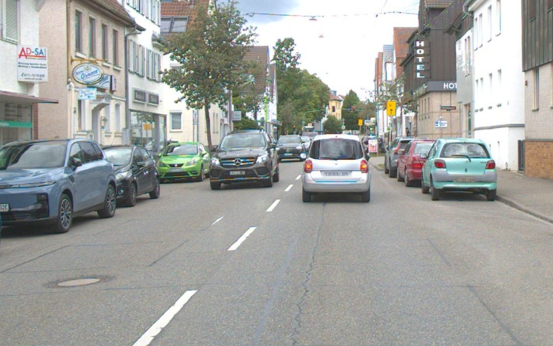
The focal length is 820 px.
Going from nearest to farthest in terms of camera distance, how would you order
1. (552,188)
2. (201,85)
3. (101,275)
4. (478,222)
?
(101,275)
(478,222)
(552,188)
(201,85)

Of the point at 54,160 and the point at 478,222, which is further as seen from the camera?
the point at 54,160

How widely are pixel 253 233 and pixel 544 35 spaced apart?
14.8m

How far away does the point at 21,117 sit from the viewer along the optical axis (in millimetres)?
24877

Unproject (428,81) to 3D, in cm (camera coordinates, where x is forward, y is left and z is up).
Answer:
(5722, -1073, 618)

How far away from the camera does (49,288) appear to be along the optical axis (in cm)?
969

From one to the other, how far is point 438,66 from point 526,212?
39.0 m

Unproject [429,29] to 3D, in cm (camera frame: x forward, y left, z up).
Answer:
(5508, -1042, 932)

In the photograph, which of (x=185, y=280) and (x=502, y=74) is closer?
(x=185, y=280)

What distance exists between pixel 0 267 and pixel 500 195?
13.3m

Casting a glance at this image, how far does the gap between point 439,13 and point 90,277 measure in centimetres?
5094

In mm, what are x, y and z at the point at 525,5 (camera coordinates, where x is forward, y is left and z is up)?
(27354, -8534, 5468)

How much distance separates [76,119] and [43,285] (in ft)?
67.6

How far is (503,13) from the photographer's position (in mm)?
31311

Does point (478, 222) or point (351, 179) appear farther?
point (351, 179)

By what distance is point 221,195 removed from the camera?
2402 cm

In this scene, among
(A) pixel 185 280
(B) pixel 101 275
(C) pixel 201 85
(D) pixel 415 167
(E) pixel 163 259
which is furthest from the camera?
(C) pixel 201 85

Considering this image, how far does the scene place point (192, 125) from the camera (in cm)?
5652

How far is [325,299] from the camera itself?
8.04 m

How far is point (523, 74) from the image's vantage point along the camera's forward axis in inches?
1195

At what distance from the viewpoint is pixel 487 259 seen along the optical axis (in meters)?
10.7

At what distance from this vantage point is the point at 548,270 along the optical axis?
9.65 m

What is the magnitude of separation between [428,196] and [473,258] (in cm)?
1118
